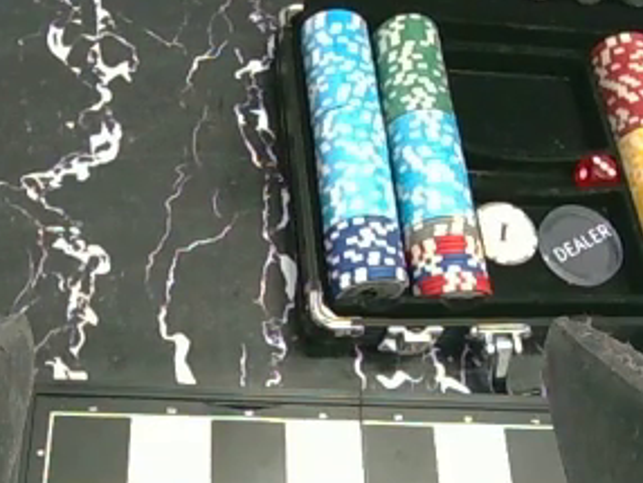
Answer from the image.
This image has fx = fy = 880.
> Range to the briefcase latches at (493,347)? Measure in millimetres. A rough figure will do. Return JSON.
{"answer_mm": 444}
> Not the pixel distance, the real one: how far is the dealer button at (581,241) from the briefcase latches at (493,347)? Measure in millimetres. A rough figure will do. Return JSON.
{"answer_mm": 105}
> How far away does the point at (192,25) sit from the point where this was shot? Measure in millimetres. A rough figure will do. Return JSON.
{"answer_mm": 540}
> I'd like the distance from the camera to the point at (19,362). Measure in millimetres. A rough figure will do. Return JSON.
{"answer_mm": 143}
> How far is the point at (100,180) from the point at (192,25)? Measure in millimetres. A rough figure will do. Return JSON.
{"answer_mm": 126}
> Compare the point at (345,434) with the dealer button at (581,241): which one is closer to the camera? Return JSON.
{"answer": "point at (345,434)"}
